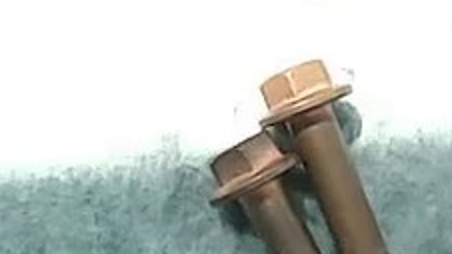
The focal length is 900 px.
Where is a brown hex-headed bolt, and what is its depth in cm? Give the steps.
Position in the image: (251, 169)
Endpoints: (224, 150), (313, 239)
Apparent size = sqrt((313 - 224)^2 + (239 - 150)^2) = 126 px
Real size ≈ 2.6 cm
Distance from the camera = focal length * real size / apparent size = 900 * 2.6 / 126 = 18.6 cm
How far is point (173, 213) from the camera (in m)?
0.189
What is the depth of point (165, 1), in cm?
19.6
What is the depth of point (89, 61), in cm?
19.2
